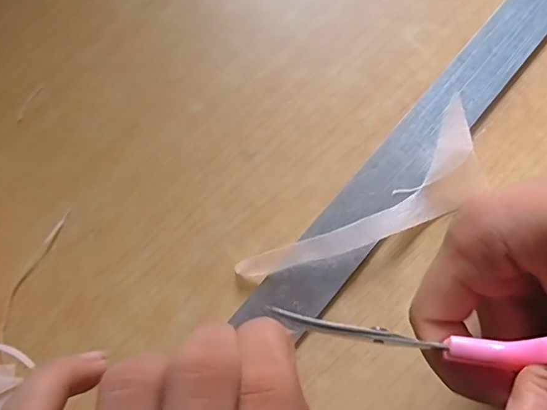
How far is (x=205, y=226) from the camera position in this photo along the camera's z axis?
0.24 metres

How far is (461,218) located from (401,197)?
6.9cm

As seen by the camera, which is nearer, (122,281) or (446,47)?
(122,281)

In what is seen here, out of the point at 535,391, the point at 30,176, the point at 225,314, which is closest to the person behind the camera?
the point at 535,391

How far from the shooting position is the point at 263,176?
0.24m

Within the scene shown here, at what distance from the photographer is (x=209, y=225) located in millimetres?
240

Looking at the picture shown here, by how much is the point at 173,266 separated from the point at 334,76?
5.00 inches

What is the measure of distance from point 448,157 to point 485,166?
2.5 centimetres

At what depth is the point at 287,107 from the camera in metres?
0.25

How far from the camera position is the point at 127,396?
124mm

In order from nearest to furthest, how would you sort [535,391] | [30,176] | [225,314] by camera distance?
[535,391]
[225,314]
[30,176]

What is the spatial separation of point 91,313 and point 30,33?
0.520ft

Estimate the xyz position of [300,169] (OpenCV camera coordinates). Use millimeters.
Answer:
(13, -18, 243)

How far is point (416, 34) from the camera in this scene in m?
0.26

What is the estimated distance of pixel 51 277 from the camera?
0.24 meters

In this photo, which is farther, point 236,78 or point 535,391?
point 236,78

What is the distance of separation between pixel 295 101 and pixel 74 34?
12.8 centimetres

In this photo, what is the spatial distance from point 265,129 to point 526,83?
0.14 m

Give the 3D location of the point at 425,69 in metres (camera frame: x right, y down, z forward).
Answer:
(0.080, -0.071, 0.257)

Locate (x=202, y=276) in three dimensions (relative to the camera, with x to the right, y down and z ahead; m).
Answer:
(-0.033, 0.033, 0.232)

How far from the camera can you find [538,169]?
0.24m

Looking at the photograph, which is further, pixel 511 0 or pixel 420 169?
pixel 511 0

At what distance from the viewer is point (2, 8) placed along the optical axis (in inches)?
11.17
